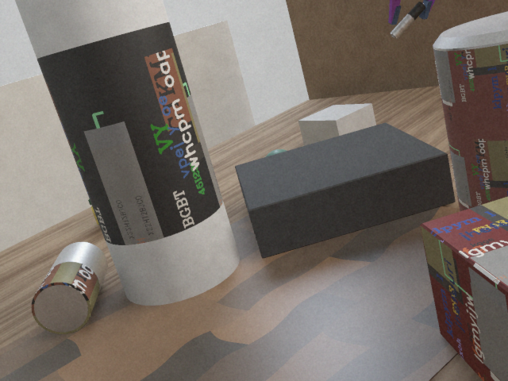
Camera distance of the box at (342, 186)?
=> 0.344 meters
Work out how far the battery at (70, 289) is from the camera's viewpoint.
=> 0.318 meters
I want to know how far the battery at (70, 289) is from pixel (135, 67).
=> 0.129 meters
